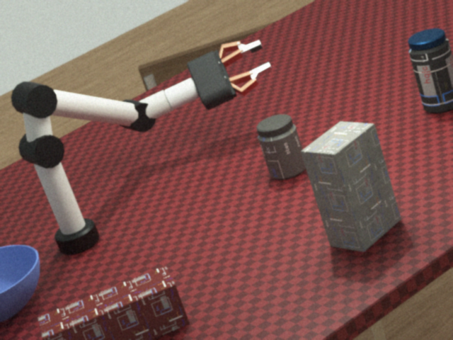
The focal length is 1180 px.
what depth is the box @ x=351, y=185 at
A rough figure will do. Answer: Roughly 6 feet.
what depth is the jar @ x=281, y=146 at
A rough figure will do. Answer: Roughly 7 feet.
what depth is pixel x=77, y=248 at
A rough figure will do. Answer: Roughly 7 feet.
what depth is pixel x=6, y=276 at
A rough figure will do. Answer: Roughly 7 feet.
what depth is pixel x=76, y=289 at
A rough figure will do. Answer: Roughly 6 feet.
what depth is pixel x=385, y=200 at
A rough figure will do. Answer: Roughly 6 feet.
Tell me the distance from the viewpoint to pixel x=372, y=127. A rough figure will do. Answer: Pixel x=372, y=127 sits about 6 feet away.
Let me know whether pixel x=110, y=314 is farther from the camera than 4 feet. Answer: Yes.
